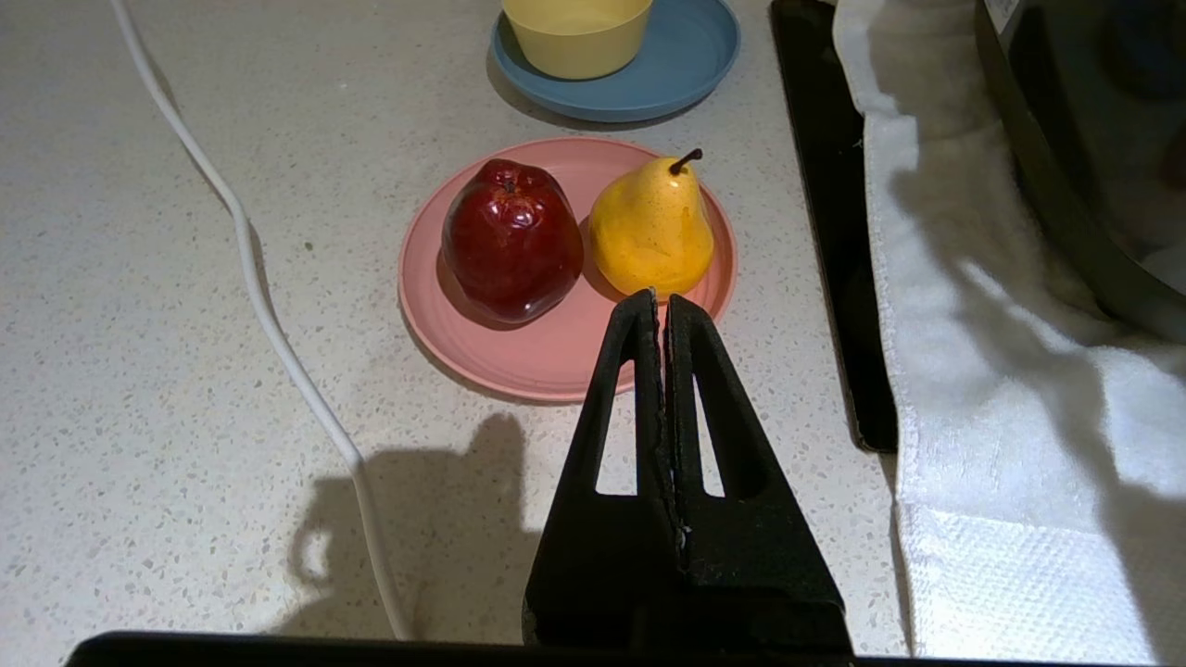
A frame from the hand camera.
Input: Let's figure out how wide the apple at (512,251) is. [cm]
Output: Probably around 7.1 cm.
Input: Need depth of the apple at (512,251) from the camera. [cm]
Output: Approximately 30.4 cm.
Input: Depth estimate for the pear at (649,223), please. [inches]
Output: 12.5 in or so.
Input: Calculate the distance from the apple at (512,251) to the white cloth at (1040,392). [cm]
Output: About 29.6 cm, straight-line.
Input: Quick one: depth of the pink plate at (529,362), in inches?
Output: Approximately 13.8 in.
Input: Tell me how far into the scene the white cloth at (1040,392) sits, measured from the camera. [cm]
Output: About 33.0 cm from the camera.
